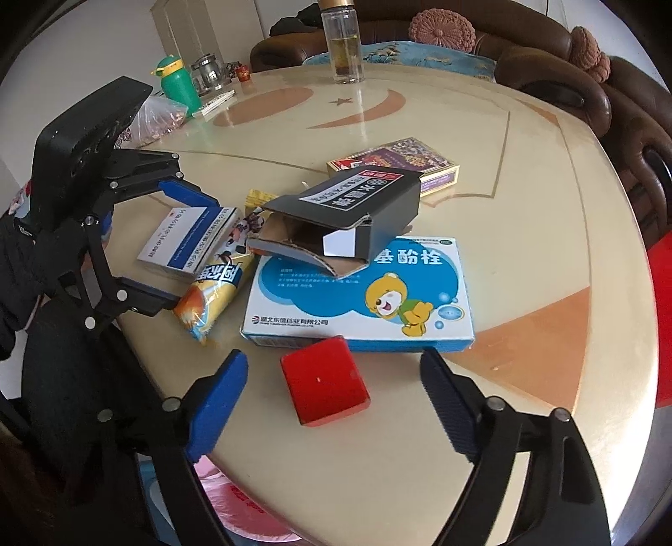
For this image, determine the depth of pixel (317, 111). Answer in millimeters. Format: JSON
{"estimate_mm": 319}
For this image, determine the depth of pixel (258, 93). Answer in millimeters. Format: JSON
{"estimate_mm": 463}
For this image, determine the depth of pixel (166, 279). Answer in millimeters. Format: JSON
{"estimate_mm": 183}
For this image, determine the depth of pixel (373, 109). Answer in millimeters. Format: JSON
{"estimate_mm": 296}
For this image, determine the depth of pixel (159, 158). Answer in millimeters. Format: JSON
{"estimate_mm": 172}
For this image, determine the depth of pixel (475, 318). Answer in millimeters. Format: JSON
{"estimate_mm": 128}
